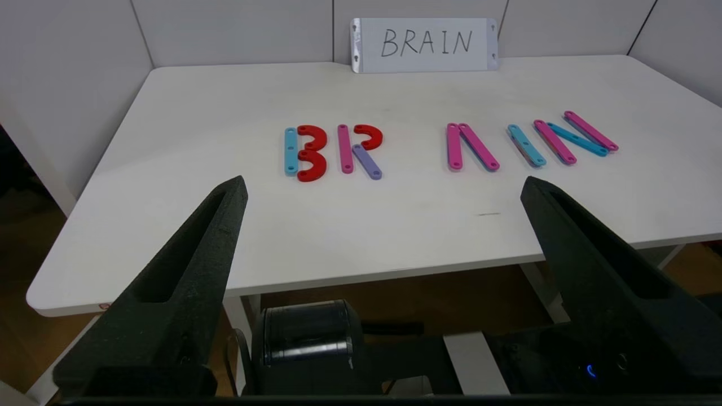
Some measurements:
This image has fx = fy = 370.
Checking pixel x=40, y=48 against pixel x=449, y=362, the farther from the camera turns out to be pixel x=40, y=48.
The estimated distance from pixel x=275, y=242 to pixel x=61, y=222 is one hundred forty centimetres.
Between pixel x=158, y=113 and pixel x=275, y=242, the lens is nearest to pixel x=275, y=242.
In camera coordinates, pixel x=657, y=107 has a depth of seventy-five centimetres.
